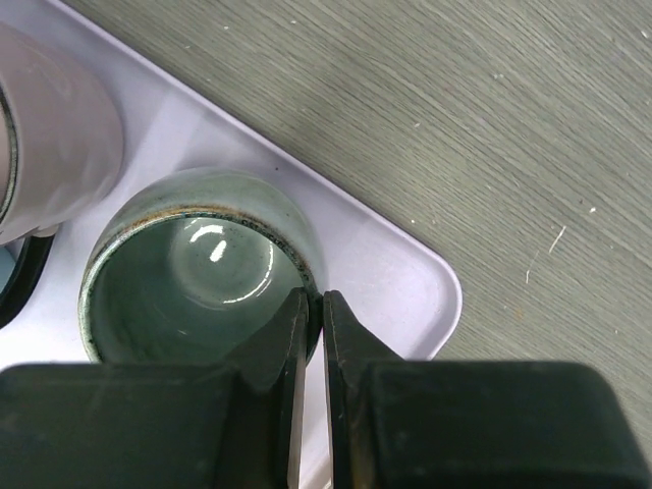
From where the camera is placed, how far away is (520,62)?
20.3 centimetres

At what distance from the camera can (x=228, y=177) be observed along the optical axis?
5.78 inches

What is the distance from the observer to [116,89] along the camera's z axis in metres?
0.195

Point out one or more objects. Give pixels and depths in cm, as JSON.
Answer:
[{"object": "lavender tray", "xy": [392, 270], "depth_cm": 22.5}, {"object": "grey-teal mug", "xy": [194, 270], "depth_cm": 19.3}]

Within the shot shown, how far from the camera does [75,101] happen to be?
0.156m

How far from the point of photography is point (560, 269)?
0.233 m

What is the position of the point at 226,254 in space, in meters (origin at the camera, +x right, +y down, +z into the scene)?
(-0.046, 0.002, 0.198)

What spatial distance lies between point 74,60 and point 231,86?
0.234 ft

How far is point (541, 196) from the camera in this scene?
22.2 cm

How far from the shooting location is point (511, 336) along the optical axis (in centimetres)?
24.3

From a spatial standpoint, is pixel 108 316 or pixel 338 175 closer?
pixel 108 316

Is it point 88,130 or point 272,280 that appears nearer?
point 88,130

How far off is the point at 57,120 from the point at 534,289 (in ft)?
0.819

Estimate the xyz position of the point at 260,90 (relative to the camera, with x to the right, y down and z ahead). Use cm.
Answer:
(-3.0, -8.0, 20.1)

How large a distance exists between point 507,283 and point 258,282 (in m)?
0.145

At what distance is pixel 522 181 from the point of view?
0.219 meters

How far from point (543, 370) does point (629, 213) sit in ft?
0.822
